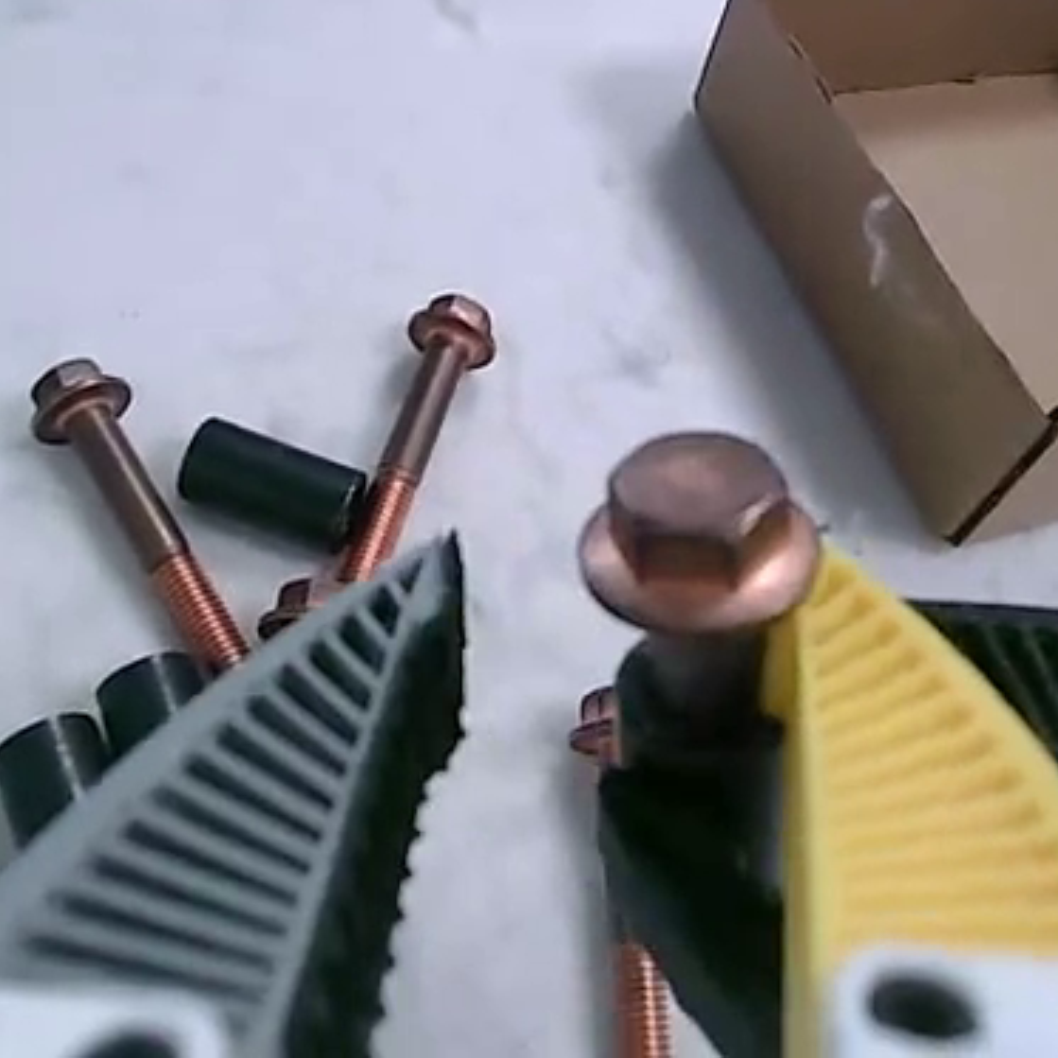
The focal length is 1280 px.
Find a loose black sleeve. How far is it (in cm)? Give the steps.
Location: (276, 483)
Edges: (185, 453), (355, 516)
Apparent span = sqrt((355 - 185)**2 + (516 - 453)**2) = 181 px
Actual span ~ 3.6 cm
Distance = focal length * actual span / apparent span = 1280 * 3.6 / 181 = 25.5 cm
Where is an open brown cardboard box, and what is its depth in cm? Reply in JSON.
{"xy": [855, 304], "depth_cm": 30.2}
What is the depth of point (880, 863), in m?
0.088
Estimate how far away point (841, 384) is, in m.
0.312
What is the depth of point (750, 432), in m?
0.299
